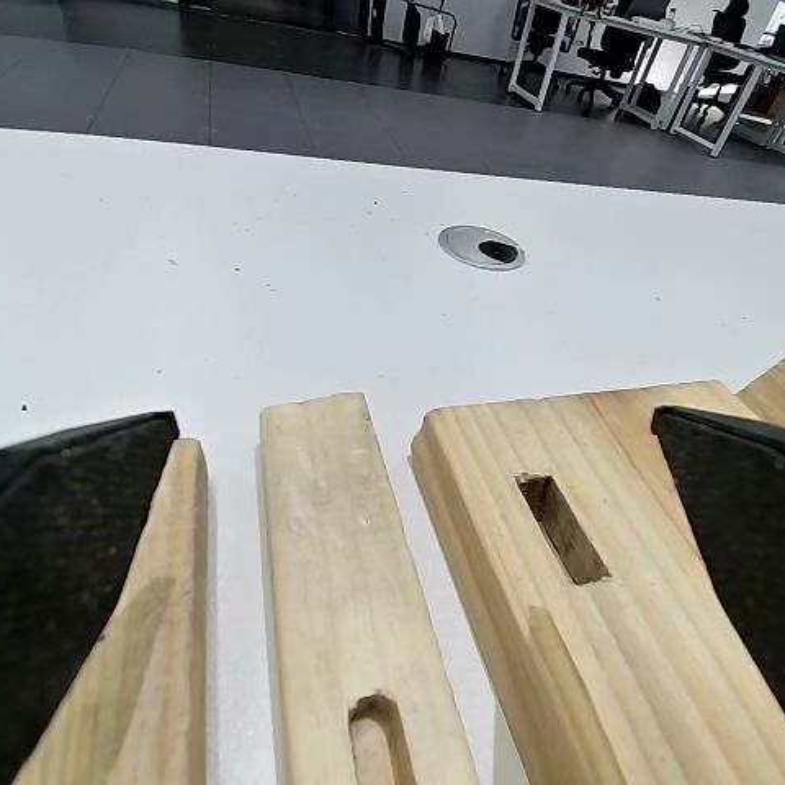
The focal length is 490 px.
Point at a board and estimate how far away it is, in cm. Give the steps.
Location: (367, 710)
Edge pixels: (274, 616), (420, 584)
Span in pixels = √((420 - 274)² + (616 - 584)²) = 149 px
Physical span ≈ 3.5 cm
Distance from the camera = focal length × physical span / span in pixels = 490 × 3.5 / 149 = 11.5 cm
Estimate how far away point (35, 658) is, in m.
0.061
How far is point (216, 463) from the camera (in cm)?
17.0
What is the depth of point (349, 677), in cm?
11.1
